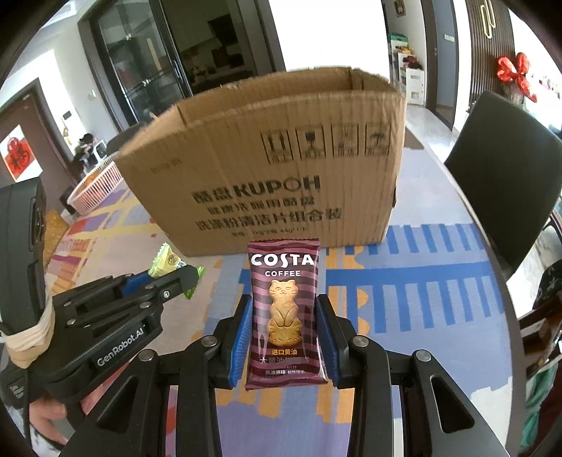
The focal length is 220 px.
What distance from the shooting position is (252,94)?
21.3 cm

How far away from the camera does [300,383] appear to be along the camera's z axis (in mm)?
97

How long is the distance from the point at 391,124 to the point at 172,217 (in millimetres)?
196

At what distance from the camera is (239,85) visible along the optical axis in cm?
20.5

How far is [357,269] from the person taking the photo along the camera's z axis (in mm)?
196

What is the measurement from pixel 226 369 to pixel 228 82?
11.898 ft

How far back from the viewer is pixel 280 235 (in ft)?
0.664

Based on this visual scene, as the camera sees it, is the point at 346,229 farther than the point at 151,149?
Yes

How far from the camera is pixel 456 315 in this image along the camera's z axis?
0.464ft

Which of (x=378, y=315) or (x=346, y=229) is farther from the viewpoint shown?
(x=346, y=229)

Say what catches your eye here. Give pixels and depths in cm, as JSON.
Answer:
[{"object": "Costa biscuit packet", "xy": [283, 317], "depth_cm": 11.6}]

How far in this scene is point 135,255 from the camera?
27.8 centimetres

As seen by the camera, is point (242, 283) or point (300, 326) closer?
point (300, 326)

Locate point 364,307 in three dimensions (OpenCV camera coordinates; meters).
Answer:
(0.069, 0.056, 0.172)

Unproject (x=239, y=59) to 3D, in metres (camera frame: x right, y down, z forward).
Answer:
(-0.704, -2.835, 2.415)

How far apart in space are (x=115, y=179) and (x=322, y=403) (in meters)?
0.723

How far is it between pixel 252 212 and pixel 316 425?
0.592 ft

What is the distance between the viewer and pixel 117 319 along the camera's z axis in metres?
0.081
